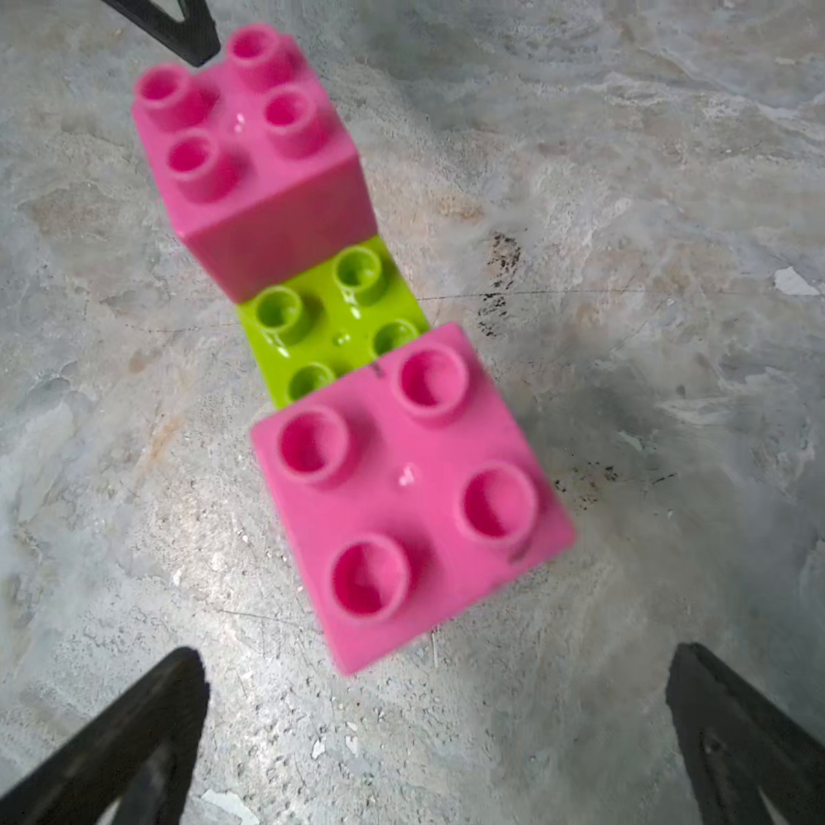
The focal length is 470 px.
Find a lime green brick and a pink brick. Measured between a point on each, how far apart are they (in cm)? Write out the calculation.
Lime green brick: pixel (342, 313), depth ≈ 8.7 cm
Pink brick: pixel (420, 508), depth ≈ 5.7 cm
Gap in the image plane ≈ 3.2 cm
Depth gap = 8.7 − 5.7 = 3.0 cm
Straight-line distance = √(gap in the image plane² + depth gap²) = √(3.2² + 3.0²) = 4.4 cm
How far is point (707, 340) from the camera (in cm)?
21.7
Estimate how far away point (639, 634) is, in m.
0.180
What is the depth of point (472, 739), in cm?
17.2
